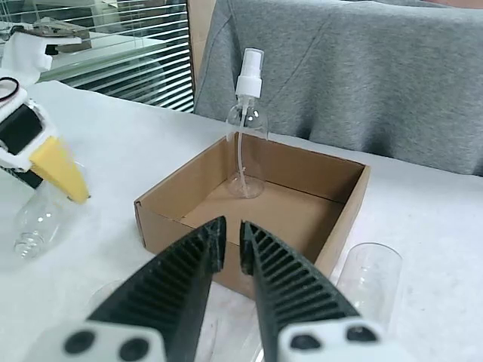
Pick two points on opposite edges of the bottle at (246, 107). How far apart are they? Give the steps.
True span ≈ 15.1 cm
Opposite edges: (246, 49), (246, 197)
Span in pixels = 197 − 49 = 148 px
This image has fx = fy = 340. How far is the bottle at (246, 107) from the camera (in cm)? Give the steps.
Distance from the camera = focal length × true span / span in pixels = 340 × 15.1 / 148 = 34.7 cm
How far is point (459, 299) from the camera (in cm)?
27.1
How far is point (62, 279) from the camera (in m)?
0.272
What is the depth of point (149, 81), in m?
1.056
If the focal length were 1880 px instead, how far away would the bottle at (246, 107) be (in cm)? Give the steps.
Distance from the camera = focal length × true span / span in pixels = 1880 × 15.1 / 148 = 191.8 cm
